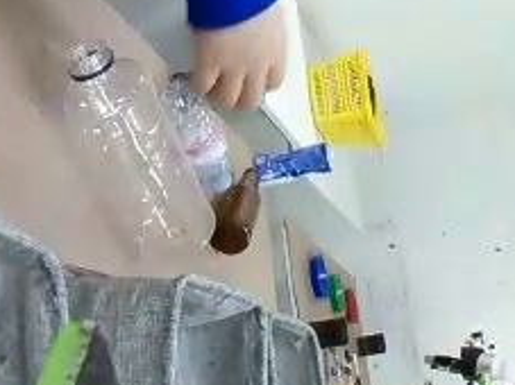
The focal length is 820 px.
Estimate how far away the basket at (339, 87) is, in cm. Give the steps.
True span ~ 26.4 cm
Edges: (335, 62), (354, 146)
Apparent span = sqrt((354 - 335)**2 + (146 - 62)**2) = 86 px
Distance from the camera = focal length * true span / apparent span = 820 * 26.4 / 86 = 251.7 cm
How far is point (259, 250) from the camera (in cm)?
124.4
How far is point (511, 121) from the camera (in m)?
3.93
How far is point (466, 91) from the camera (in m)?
3.84
